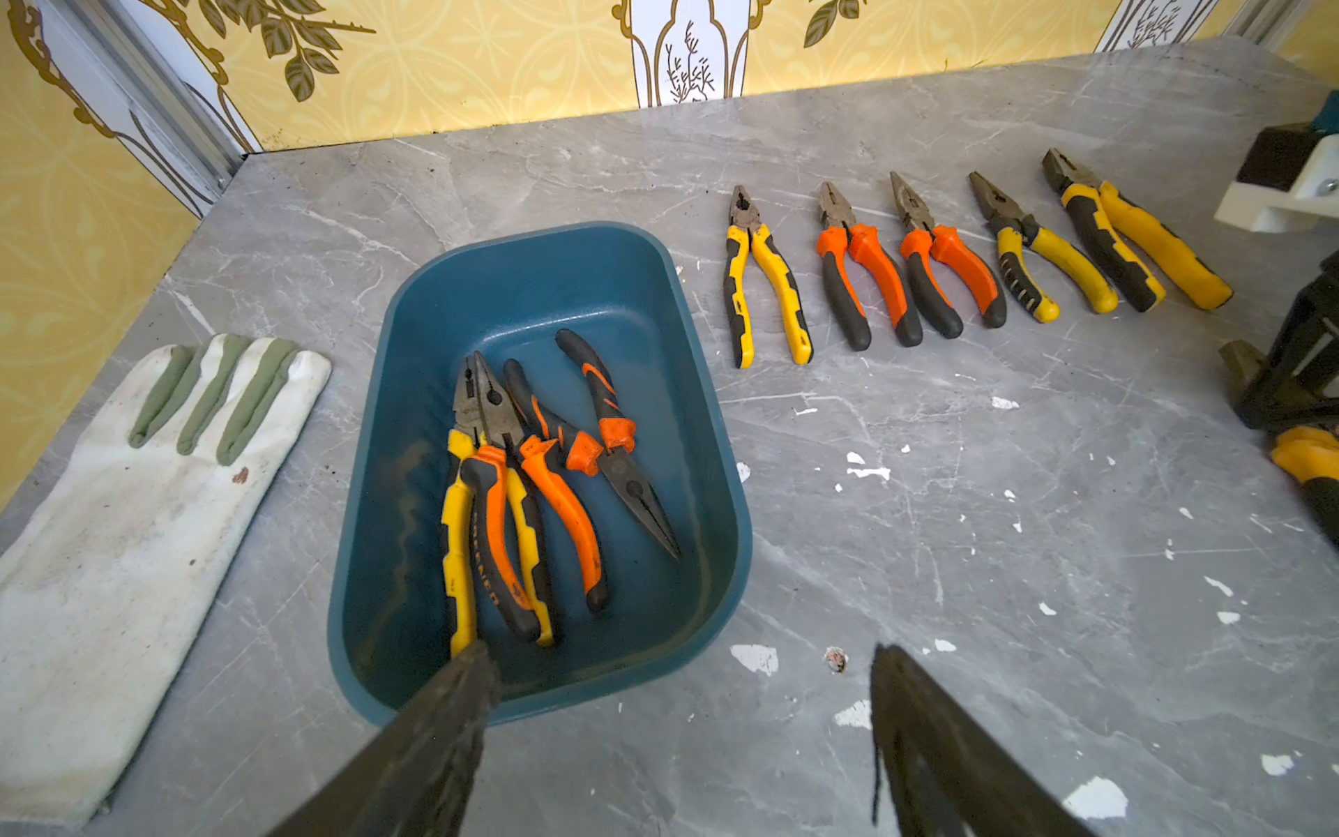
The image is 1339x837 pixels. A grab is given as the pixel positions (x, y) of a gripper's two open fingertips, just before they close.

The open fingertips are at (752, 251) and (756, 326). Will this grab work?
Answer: No

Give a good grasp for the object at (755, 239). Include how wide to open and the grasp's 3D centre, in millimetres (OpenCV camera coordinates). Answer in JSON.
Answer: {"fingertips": [[709, 274], [795, 267]], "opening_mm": 65, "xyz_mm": [59, -94, 352]}

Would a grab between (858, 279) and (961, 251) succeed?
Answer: Yes

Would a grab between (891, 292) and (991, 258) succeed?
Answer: No

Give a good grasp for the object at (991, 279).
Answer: [[868, 294], [939, 277]]

